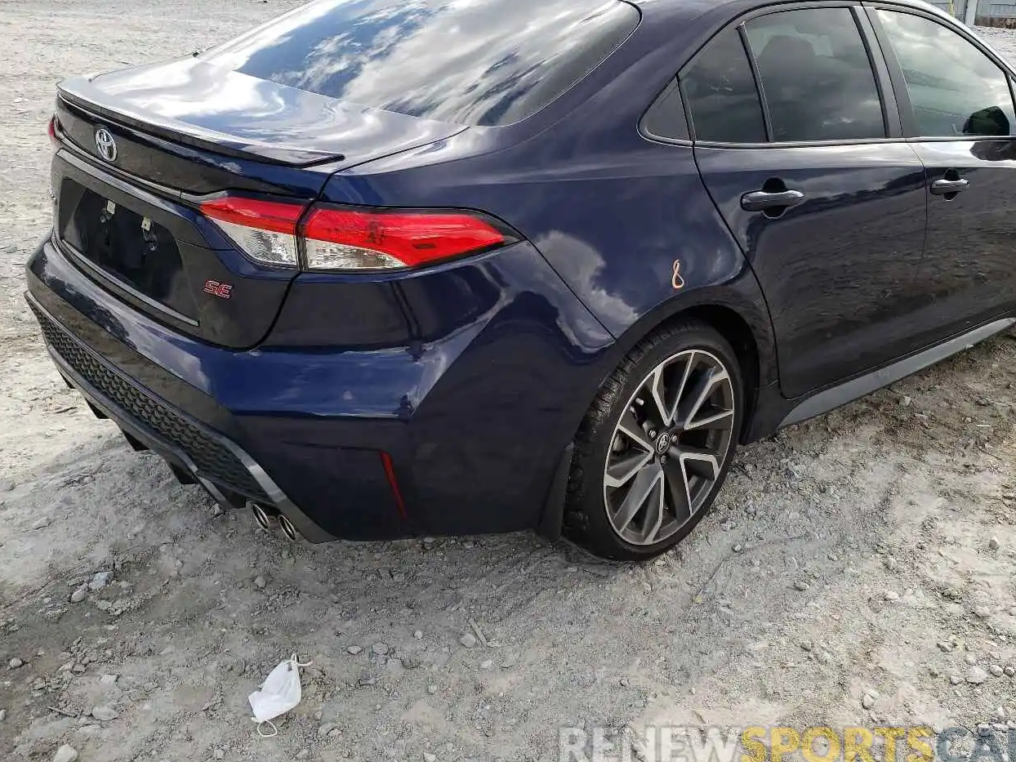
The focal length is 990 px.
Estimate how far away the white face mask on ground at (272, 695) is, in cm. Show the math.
Endpoints: (302, 665), (257, 726)
Real span: about 18.5 cm
Span in the image = sqrt((302 - 257)^2 + (726 - 665)^2) = 76 px
Depth = focal length * real span / span in the image = 990 * 18.5 / 76 = 241.0 cm
